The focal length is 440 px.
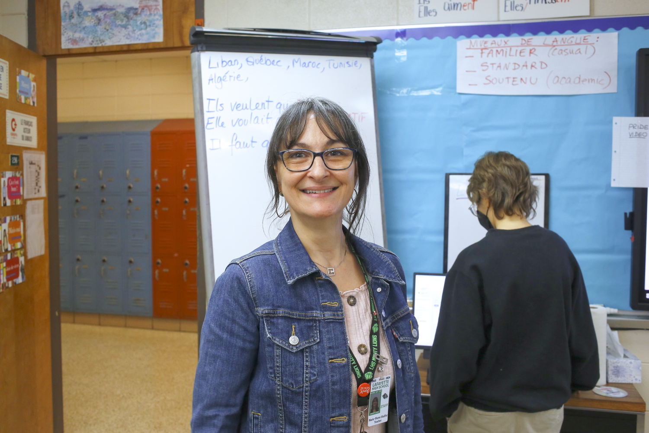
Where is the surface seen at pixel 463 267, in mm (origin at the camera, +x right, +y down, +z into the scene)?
(395, 144, 1261)

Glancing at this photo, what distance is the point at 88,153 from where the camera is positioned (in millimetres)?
4566

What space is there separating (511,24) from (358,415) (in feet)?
5.70

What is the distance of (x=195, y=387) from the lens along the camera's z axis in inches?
30.7

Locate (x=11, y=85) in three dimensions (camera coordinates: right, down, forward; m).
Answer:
(-1.43, -0.60, 2.03)

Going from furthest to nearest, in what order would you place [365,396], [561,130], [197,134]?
[561,130] > [197,134] > [365,396]

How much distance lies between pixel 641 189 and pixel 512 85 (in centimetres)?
66

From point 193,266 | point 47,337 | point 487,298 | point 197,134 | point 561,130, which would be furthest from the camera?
point 193,266

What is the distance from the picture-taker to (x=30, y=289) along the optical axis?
2184mm

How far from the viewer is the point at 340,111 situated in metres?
0.86

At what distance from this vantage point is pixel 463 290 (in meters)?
1.25

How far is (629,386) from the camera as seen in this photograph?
64.3 inches

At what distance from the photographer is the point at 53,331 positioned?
237 cm

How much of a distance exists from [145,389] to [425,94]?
2.82 m

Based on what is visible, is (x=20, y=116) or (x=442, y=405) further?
(x=20, y=116)

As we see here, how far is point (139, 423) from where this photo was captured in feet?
9.03

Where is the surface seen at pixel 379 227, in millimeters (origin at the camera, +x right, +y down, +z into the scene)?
(221, 44, 1775)

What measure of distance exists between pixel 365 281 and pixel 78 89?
197 inches

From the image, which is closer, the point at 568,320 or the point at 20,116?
the point at 568,320

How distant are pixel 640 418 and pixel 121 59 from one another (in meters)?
5.09

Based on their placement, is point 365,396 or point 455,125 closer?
point 365,396

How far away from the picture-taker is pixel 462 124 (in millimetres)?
1949

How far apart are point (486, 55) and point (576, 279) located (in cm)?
107
